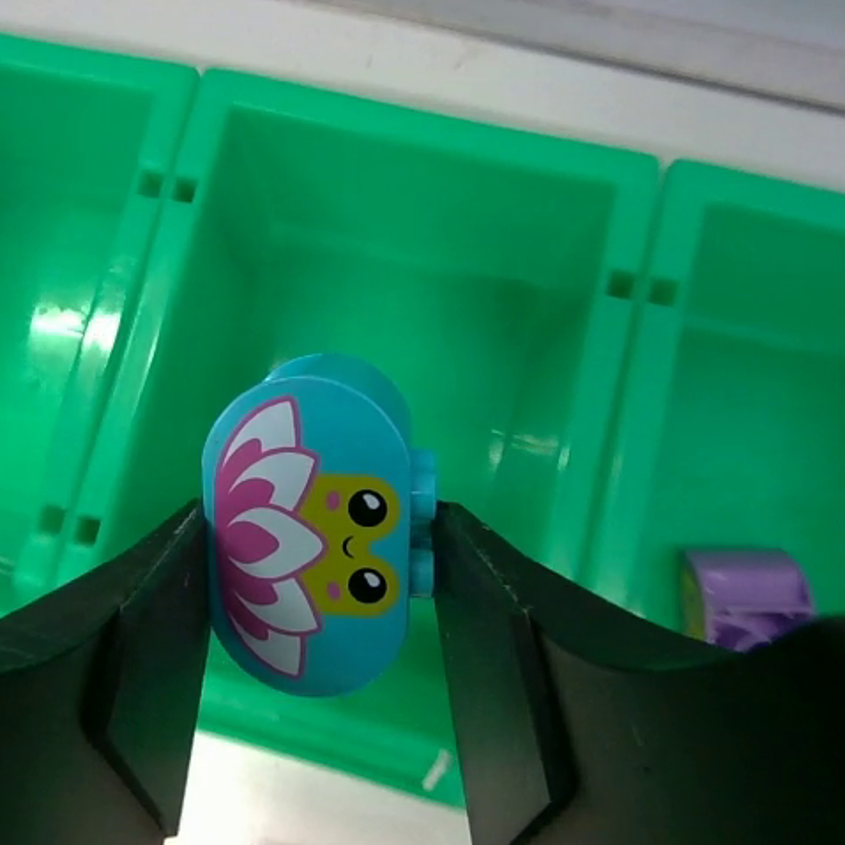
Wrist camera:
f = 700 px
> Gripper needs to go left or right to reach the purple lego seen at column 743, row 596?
Right.
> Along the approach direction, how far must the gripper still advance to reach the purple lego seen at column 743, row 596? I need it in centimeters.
1.4 centimeters.
